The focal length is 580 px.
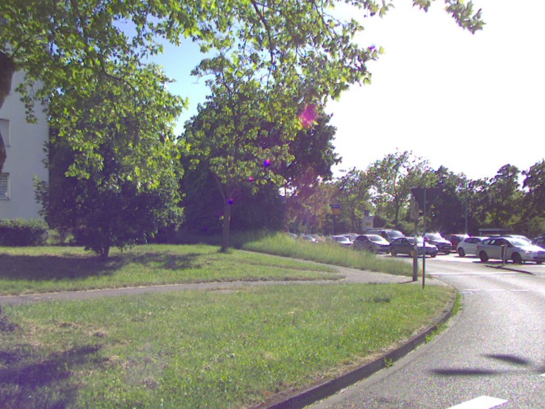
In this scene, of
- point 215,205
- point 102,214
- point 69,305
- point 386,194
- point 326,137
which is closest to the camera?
point 69,305

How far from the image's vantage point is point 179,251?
84.3 ft

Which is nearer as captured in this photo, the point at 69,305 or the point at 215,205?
the point at 69,305

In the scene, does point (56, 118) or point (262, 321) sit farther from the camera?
point (56, 118)

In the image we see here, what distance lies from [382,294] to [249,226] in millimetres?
26430

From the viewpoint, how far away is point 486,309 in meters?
13.3

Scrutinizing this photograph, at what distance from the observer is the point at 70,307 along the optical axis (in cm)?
1015

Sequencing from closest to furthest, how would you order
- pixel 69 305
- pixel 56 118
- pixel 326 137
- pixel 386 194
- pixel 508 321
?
pixel 69 305 < pixel 508 321 < pixel 56 118 < pixel 326 137 < pixel 386 194

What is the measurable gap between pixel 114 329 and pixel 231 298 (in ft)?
15.7

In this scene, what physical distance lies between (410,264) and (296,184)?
59.4 ft

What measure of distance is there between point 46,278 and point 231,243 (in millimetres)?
19899

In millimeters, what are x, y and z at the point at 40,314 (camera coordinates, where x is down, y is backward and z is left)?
(1785, -9366, 3916)

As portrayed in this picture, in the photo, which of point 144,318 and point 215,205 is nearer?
point 144,318

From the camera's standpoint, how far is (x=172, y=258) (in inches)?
862

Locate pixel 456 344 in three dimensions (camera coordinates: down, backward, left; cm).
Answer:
(200, -900, -267)

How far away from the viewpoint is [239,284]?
1648 cm

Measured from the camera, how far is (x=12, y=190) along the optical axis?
29865mm

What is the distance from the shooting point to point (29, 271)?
15880 millimetres

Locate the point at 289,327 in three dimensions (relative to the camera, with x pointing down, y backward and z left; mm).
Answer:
(1740, -8657, -241)

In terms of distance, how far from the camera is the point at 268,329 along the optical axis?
8.29m

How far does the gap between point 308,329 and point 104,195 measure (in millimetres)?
11537

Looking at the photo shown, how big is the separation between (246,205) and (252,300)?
27.8 m

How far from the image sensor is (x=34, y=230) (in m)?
25.4
